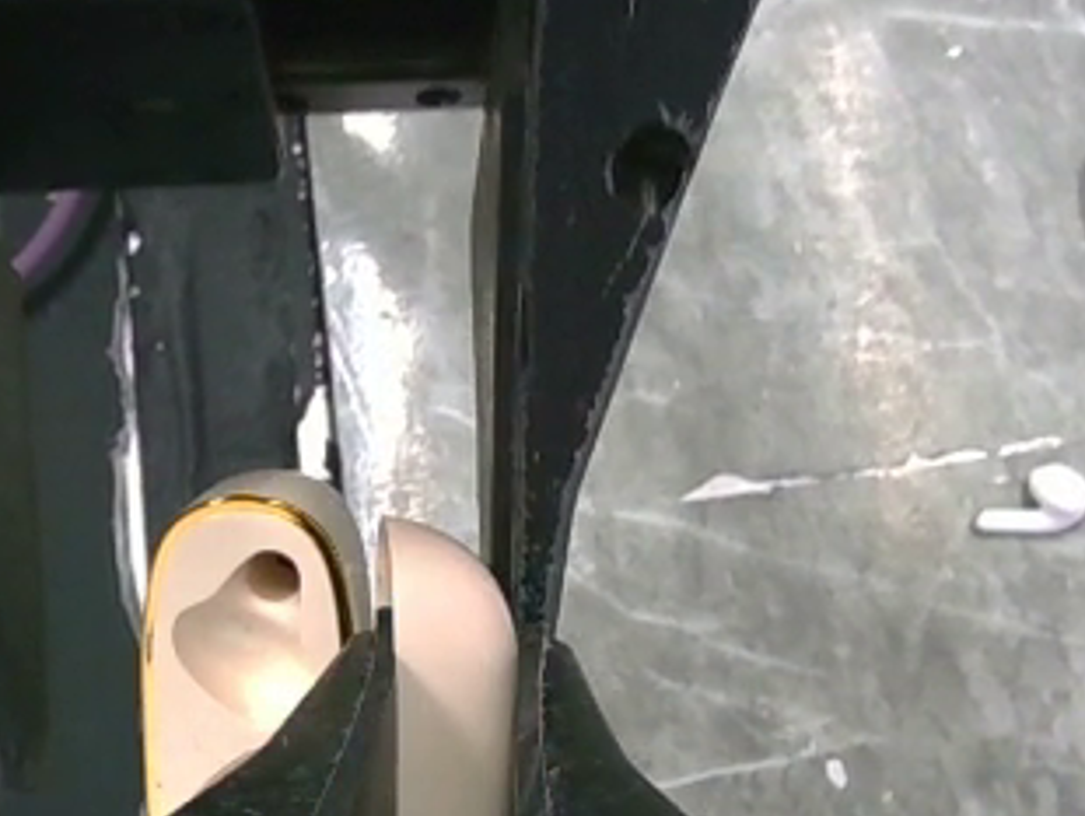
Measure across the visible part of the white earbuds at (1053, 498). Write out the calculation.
True size ~ 2.8 cm
Opposite edges: (1003, 538), (1083, 475)
Apparent size = sqrt((1083 - 1003)**2 + (538 - 475)**2) = 102 px
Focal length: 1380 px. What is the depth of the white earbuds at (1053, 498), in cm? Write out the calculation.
Distance from the camera = focal length * true size / apparent size = 1380 * 2.8 / 102 = 37.9 cm
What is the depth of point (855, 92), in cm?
42.2
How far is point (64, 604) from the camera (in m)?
0.426
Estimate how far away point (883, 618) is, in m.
0.395
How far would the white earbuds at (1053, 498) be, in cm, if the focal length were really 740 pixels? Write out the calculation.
Distance from the camera = focal length * true size / apparent size = 740 * 2.8 / 102 = 20.3 cm
